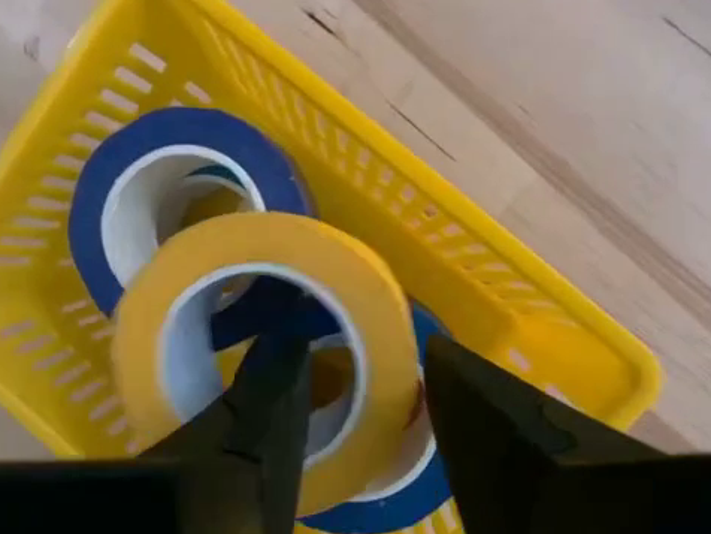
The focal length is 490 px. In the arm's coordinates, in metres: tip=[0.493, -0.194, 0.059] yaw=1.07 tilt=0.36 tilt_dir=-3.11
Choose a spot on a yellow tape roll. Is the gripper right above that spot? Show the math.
Yellow tape roll: pixel (283, 246)
Spot straight below the gripper: (372, 353)
Offset right in the image ≈ -0.015 m
Offset up in the image ≈ 0.024 m
Image right, in the arm's axes = (cos(yaw), sin(yaw)) = (cos(1.07), sin(1.07)) = (0.480, 0.877)
Image up, in the arm's axes = (-sin(yaw), cos(yaw)) = (-0.877, 0.480)
Move = offset right × image right + offset up × image up = -0.015 × (0.480, 0.877) + 0.024 × (-0.877, 0.480) = (-0.028, -0.002) m
Target = tip + move = (0.493, -0.194) + (-0.028, -0.002) = (0.465, -0.196) m
Length of the move = √((-0.028)² + (-0.002)²) = 0.028 m
Lined up (within 0.02 m)? 0.028 ≥ 0.02, so no
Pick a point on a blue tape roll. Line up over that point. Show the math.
Blue tape roll: pixel (177, 133)
Spot straight below the gripper: (372, 353)
Offset right in the image ≈ -0.048 m
Offset up in the image ≈ 0.051 m
Image right, in the arm's axes = (cos(yaw), sin(yaw)) = (cos(1.07), sin(1.07)) = (0.480, 0.877)
Image up, in the arm's axes = (-sin(yaw), cos(yaw)) = (-0.877, 0.480)
Move = offset right × image right + offset up × image up = -0.048 × (0.480, 0.877) + 0.051 × (-0.877, 0.480) = (-0.068, -0.018) m
Target = tip + move = (0.493, -0.194) + (-0.068, -0.018) = (0.425, -0.212) m
Length of the move = √((-0.068)² + (-0.018)²) = 0.070 m
Lined up before the move (within 0.02 m)? 0.070 ≥ 0.02, so no
